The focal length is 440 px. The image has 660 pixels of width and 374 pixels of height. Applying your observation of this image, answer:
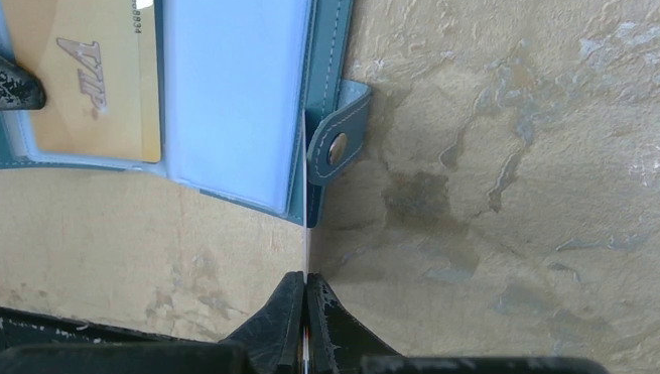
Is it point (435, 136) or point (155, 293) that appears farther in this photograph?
point (155, 293)

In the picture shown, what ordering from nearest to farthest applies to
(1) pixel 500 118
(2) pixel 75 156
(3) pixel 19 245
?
1. (1) pixel 500 118
2. (2) pixel 75 156
3. (3) pixel 19 245

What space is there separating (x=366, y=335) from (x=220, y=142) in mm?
116

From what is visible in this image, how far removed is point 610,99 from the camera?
132 millimetres

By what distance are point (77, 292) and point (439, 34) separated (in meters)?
0.267

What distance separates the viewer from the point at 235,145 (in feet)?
0.583

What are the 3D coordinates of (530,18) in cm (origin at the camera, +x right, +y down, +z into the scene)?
(5.9, -4.9, 13.3)

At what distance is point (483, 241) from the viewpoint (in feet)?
0.529

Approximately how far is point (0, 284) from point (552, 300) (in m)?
0.361

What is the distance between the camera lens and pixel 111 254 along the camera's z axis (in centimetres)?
24.6

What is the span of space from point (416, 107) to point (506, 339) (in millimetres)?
97

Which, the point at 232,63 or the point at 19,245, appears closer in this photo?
the point at 232,63

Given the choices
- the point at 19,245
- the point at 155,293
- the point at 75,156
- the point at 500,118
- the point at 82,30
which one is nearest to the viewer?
the point at 500,118

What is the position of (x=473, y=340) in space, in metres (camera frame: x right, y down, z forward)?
(0.058, 0.062, 0.177)

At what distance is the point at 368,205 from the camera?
0.568 feet

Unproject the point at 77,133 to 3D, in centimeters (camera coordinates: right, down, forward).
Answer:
(-11.1, -2.3, 18.8)

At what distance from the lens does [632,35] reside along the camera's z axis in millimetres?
125

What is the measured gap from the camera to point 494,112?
14.5 cm

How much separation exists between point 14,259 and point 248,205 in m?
0.214

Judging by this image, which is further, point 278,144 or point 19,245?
point 19,245

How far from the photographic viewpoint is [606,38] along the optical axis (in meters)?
0.127

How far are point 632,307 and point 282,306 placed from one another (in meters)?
0.124

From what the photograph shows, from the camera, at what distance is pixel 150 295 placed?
246 millimetres
